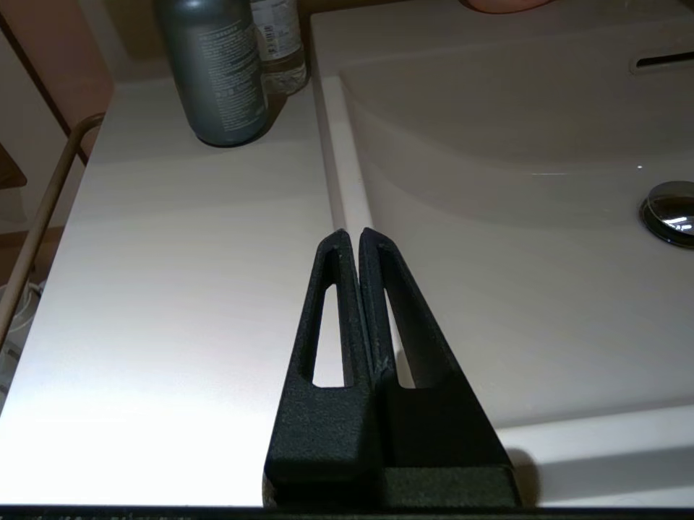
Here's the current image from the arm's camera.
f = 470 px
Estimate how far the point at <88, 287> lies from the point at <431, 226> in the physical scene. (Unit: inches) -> Roughly 11.0 inches
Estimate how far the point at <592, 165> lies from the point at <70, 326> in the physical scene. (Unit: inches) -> Roughly 19.1 inches
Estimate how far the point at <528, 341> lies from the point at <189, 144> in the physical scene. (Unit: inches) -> Roughly 13.7 inches
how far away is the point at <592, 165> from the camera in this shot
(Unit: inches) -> Roughly 18.7 inches
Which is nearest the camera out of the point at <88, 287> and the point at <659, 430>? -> The point at <659, 430>
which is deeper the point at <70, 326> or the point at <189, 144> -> The point at <189, 144>
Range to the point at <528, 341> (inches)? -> Roughly 13.9 inches
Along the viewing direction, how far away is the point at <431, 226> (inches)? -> Roughly 16.1 inches
